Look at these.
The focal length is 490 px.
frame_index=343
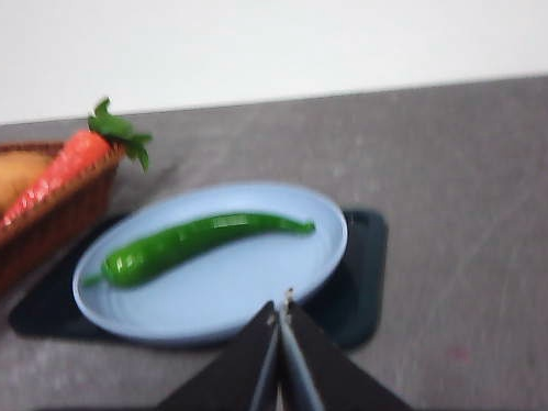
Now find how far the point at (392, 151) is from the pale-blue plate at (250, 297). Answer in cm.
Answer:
around 26.4 cm
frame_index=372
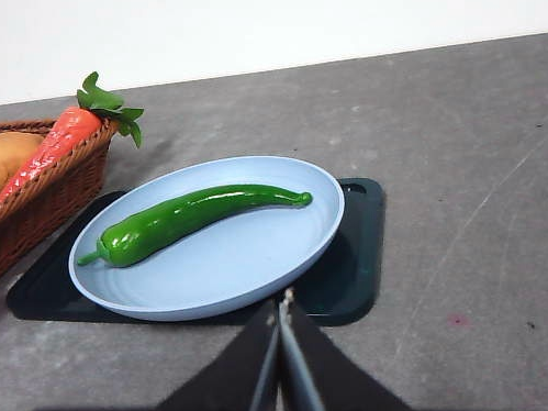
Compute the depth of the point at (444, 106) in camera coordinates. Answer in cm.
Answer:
around 51.9 cm
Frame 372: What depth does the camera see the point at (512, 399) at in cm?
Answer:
around 22.8 cm
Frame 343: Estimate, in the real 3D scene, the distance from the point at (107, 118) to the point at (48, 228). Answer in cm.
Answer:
around 12.9 cm
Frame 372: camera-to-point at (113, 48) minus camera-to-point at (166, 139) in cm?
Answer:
around 19.0 cm
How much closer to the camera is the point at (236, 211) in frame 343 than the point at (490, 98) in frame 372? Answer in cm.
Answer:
10.5 cm
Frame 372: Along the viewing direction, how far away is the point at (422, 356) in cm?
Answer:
around 25.8 cm
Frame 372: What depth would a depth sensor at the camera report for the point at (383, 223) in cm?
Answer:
around 36.4 cm
